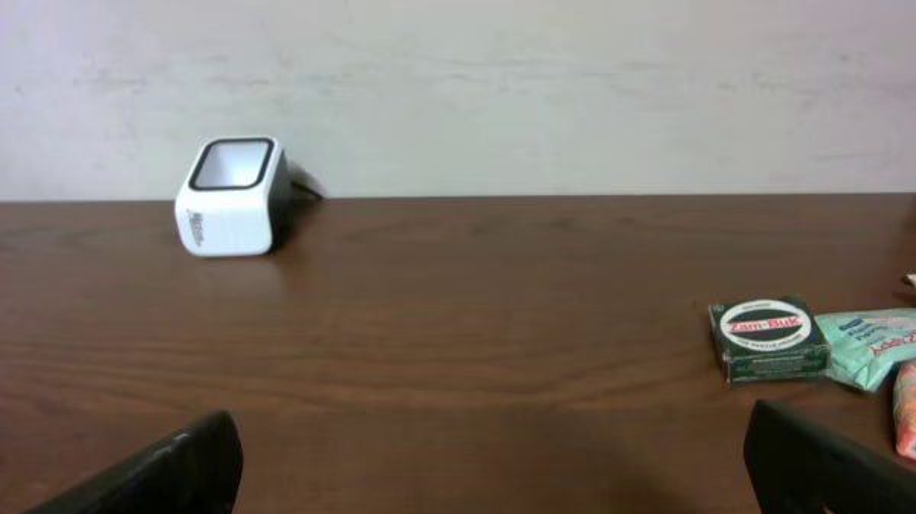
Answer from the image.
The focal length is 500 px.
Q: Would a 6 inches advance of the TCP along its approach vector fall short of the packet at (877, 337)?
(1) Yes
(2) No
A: 1
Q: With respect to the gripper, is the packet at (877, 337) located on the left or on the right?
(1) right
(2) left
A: 1
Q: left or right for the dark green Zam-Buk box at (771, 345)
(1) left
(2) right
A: 2
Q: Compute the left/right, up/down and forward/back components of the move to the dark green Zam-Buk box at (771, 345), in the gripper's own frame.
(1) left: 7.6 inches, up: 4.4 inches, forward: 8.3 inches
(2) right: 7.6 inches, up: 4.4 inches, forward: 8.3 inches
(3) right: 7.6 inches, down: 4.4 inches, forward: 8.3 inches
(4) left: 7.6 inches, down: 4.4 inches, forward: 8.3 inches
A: 3
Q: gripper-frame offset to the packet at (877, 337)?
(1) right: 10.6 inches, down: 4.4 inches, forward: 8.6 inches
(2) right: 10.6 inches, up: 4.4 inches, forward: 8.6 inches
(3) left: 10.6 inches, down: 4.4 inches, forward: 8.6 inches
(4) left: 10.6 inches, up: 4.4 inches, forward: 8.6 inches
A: 1
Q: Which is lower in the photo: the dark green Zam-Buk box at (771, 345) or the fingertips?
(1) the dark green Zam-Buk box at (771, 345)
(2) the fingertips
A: 2
